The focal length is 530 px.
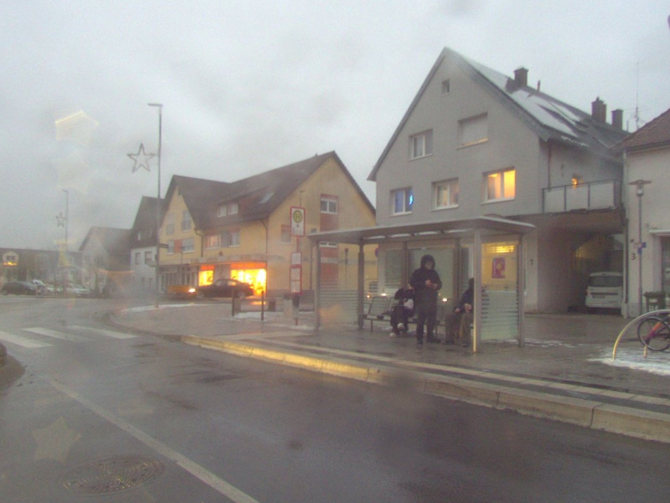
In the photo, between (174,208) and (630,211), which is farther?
(174,208)

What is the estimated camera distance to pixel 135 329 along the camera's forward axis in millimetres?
14494

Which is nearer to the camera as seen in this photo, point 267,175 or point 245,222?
point 245,222

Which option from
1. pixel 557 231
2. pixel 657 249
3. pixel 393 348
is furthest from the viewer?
pixel 557 231

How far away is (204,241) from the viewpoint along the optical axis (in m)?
49.8

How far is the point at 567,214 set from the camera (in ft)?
68.2

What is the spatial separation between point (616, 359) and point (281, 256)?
34278 millimetres

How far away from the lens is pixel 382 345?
33.7 ft

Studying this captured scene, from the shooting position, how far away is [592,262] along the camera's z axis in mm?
25772

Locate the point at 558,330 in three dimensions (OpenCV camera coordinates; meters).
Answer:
(9.75, 3.37, 23.38)

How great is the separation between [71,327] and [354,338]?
8.64m

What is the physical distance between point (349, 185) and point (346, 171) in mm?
1414

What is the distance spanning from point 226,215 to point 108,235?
38.3m

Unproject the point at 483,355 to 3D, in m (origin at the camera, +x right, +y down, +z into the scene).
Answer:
(2.55, 1.73, 9.11)

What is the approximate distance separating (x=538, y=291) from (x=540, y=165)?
515 centimetres

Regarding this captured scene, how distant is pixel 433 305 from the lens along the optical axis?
10.5 m

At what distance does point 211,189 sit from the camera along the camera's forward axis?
56.9 metres

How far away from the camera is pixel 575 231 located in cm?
2473

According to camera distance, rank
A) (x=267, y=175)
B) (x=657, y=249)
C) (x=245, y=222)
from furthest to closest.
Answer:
(x=267, y=175) > (x=245, y=222) > (x=657, y=249)

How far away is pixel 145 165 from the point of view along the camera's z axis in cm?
2166

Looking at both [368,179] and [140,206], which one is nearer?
[368,179]

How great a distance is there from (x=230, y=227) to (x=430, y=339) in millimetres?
37108

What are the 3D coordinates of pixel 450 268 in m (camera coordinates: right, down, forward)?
(2.57, 0.39, 11.81)
